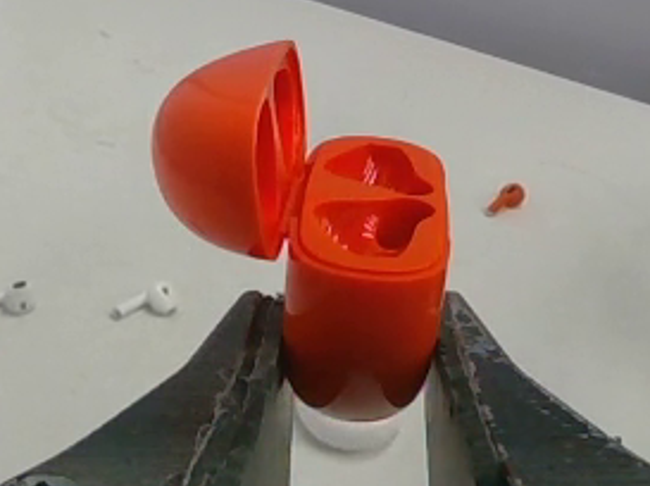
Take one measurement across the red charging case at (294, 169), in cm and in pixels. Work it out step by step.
Real size ≈ 4.8 cm
Edge pixels: (220, 60), (427, 363)
Size in pixels = √((427 − 220)² + (363 − 60)²) = 367 px
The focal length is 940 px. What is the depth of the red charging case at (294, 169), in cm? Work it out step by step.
Distance from the camera = focal length × real size ÷ size in pixels = 940 × 4.8 ÷ 367 = 12.3 cm
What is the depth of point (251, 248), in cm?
11.4
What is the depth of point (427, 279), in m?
0.11
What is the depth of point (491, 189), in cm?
61.1
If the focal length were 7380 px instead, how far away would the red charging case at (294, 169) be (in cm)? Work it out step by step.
Distance from the camera = focal length × real size ÷ size in pixels = 7380 × 4.8 ÷ 367 = 96.5 cm
